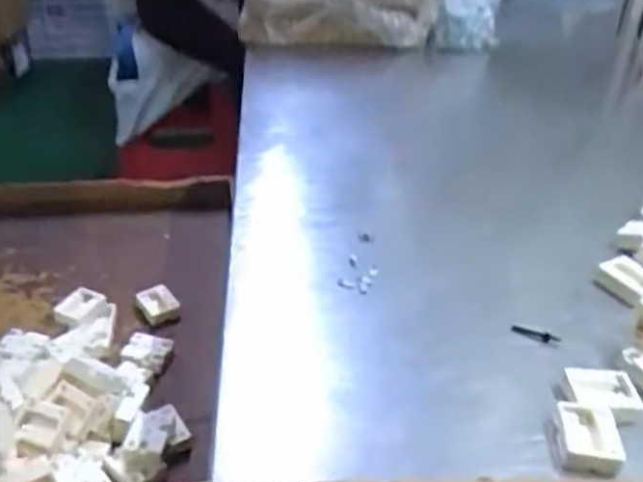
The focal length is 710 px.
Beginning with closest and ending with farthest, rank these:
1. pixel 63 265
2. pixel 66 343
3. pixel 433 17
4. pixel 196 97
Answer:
pixel 66 343, pixel 63 265, pixel 433 17, pixel 196 97

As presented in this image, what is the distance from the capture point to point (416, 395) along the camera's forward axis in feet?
1.42

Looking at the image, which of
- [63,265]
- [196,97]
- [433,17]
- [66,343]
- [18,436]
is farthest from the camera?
[196,97]

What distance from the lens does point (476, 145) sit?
0.89 m

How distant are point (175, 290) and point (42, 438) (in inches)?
8.30

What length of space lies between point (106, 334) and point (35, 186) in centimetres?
25.7

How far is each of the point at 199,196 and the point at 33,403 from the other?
34.4cm

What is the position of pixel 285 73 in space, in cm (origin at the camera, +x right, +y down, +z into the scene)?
(-4.0, -18.5, 78.0)

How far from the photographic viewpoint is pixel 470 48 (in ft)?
3.07

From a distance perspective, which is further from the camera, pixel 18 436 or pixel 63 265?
pixel 63 265

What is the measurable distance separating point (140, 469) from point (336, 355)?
16.1 centimetres

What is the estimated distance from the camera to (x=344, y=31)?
2.967ft

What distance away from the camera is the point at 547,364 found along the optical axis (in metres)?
0.45

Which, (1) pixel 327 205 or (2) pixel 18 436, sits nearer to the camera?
(2) pixel 18 436

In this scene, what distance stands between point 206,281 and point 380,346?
277 millimetres

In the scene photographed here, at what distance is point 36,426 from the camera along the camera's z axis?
0.47 metres

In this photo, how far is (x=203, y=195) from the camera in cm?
76.6

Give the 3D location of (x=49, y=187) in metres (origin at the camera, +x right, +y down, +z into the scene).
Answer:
(-0.300, -0.059, 0.763)

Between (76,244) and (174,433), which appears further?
(76,244)

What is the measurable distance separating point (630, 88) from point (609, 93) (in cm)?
3.0

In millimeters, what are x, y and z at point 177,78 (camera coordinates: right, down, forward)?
(-423, -478, 2058)

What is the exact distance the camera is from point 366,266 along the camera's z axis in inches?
19.64

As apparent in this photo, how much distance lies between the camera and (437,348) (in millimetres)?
447
